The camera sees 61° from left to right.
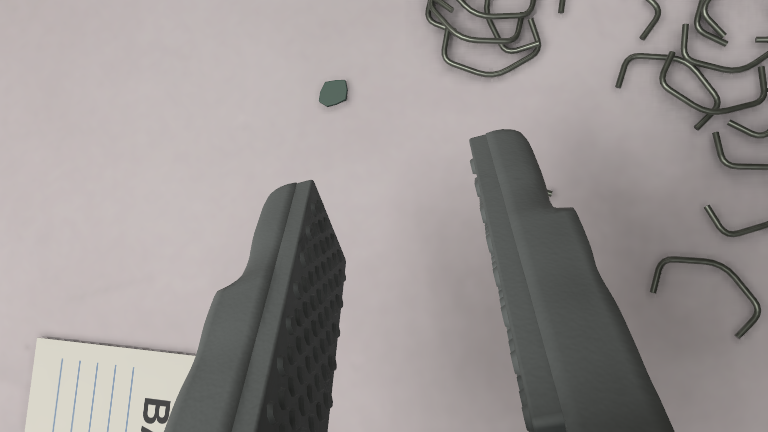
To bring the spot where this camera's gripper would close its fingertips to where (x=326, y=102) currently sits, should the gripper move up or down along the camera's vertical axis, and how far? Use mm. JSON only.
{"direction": "up", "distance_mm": 38}

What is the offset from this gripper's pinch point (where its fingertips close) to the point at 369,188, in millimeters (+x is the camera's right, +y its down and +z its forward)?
(-10, -2, 125)

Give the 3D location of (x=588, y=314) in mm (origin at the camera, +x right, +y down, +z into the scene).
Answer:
(24, 12, 77)

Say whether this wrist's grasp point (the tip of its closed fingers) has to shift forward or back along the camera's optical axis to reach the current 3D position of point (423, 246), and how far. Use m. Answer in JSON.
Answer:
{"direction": "forward", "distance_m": 0.119}

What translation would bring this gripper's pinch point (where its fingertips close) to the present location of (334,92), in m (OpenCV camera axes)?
(-0.025, -0.043, 0.129)

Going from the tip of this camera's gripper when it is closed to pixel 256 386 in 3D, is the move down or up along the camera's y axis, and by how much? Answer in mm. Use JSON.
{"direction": "down", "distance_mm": 32}

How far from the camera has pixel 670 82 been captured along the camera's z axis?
257mm

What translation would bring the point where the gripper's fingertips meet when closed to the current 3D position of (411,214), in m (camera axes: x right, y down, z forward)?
(0.007, 0.009, 0.121)

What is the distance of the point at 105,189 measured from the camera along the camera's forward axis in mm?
289

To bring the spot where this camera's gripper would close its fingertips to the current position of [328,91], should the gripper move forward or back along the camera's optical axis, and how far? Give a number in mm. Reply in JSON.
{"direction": "forward", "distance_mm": 130}

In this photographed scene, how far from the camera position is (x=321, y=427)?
0.332 ft

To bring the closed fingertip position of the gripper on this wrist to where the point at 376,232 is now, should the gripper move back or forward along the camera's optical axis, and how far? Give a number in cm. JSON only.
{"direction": "forward", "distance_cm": 12.3}

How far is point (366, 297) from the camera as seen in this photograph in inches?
10.49

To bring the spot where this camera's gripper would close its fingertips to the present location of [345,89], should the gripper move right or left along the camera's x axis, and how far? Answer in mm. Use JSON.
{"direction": "left", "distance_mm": 21}

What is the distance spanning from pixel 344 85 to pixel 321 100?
0.038ft

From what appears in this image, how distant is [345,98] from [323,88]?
0.035 feet

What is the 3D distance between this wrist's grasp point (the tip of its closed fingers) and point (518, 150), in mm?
36

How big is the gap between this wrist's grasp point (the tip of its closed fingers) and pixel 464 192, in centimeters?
12.2

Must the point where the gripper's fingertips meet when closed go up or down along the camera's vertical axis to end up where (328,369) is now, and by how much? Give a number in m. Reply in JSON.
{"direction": "down", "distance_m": 0.035}
